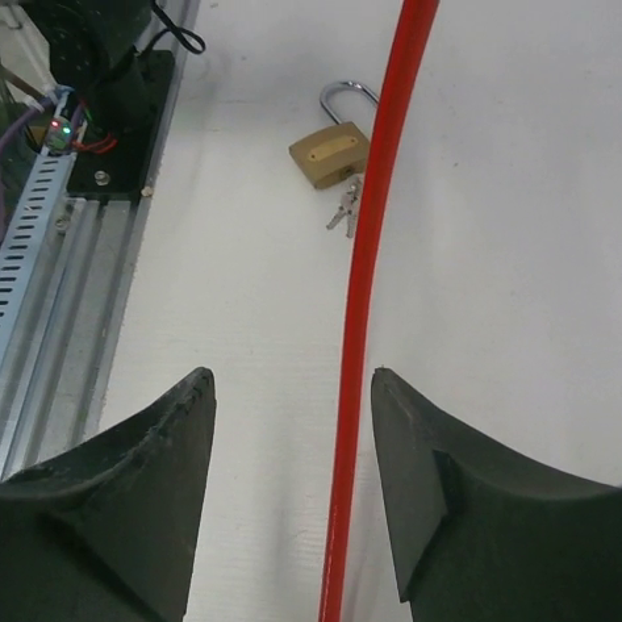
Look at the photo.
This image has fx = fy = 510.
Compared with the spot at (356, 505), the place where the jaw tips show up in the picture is higher.
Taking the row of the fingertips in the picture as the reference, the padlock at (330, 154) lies above it.
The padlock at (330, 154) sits 34.2 cm from the gripper's fingertips.
